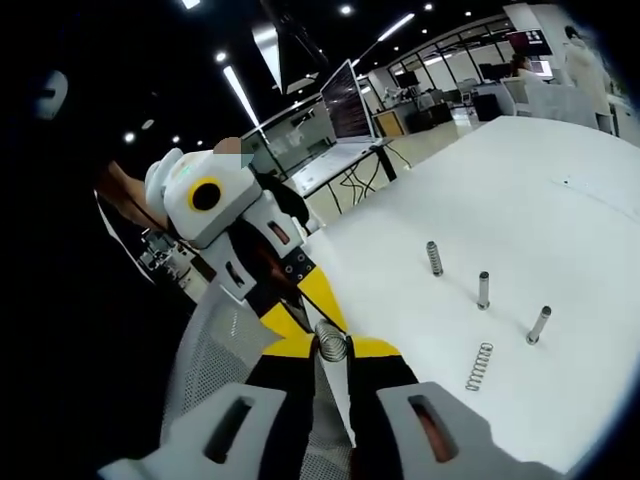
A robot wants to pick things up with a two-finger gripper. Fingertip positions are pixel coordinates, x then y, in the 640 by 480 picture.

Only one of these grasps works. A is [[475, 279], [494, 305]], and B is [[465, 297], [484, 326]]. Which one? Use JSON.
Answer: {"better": "A", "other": "slips"}

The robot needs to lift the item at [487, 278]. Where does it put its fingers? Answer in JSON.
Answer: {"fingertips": [[468, 298], [499, 287]]}

